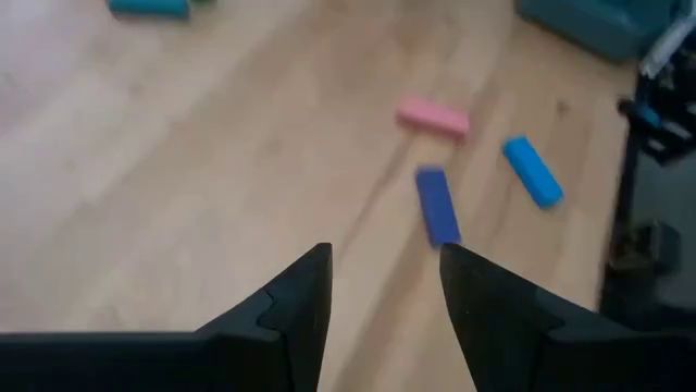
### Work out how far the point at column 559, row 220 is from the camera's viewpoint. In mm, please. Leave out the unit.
358

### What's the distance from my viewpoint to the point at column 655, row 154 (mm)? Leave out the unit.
425

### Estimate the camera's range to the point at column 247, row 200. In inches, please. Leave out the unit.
11.9

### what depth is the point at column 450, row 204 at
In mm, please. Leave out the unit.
324

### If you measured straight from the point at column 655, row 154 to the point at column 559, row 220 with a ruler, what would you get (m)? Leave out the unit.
0.188

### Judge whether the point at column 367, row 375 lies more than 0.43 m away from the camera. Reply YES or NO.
NO

